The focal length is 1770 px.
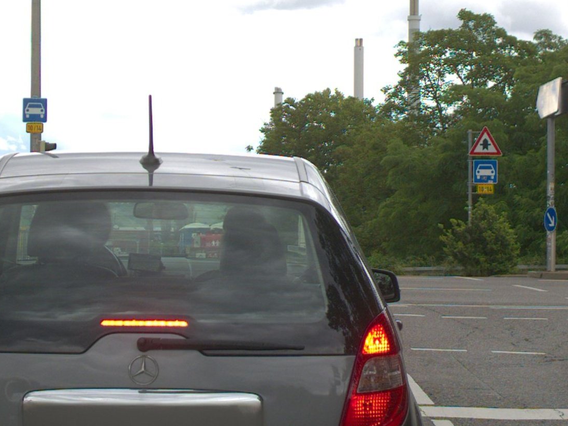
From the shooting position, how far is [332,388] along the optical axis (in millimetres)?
5125

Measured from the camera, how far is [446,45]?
248ft

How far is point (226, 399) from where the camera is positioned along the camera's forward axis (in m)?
5.06

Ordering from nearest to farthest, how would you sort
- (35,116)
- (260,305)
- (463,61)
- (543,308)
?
(260,305)
(543,308)
(35,116)
(463,61)

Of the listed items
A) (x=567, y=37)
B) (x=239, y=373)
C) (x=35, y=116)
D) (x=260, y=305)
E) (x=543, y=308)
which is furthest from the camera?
(x=567, y=37)

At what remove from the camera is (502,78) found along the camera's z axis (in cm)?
7317

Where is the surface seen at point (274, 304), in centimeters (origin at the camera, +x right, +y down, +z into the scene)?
(-3, 28, 550)

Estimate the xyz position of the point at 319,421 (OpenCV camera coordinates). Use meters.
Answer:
(0.10, 0.59, 5.12)

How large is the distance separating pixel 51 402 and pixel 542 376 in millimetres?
9297

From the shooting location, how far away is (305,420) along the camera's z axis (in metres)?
5.07

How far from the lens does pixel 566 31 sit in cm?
6118

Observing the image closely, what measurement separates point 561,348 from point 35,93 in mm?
28390

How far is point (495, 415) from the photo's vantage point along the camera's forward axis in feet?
37.6

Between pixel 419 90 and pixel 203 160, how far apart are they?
68539mm

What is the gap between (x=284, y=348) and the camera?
521 centimetres

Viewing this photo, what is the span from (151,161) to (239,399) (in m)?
1.32

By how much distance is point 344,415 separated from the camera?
5.10m

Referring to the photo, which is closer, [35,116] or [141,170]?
[141,170]

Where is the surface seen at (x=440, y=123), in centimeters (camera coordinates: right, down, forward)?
(647, -365, 7347)

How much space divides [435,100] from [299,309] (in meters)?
70.5

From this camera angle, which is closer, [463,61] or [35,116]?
[35,116]

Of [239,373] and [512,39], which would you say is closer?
[239,373]

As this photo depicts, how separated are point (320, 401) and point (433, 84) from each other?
232 feet
